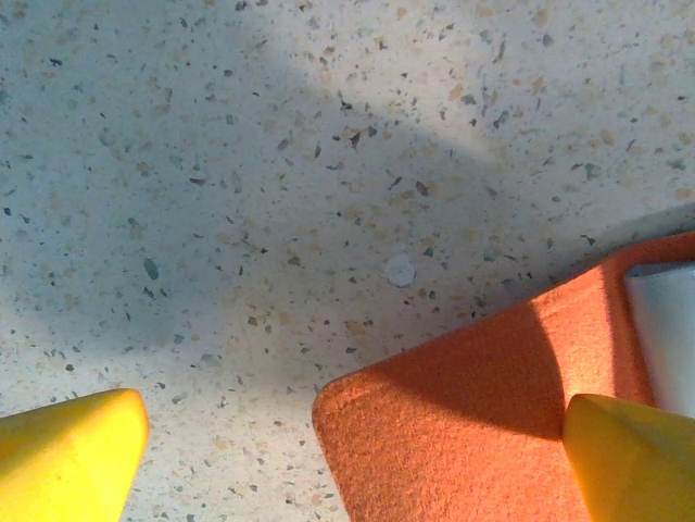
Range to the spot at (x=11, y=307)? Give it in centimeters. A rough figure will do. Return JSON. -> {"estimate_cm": 12}
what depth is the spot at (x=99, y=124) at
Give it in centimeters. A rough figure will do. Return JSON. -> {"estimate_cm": 10}
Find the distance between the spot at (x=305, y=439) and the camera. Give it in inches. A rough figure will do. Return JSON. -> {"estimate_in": 5}
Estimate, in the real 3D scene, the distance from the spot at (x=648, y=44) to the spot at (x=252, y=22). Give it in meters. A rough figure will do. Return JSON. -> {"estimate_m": 0.08}
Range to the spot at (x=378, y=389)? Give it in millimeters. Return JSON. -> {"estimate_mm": 91}
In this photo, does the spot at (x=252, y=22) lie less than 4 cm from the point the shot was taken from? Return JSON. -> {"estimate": false}
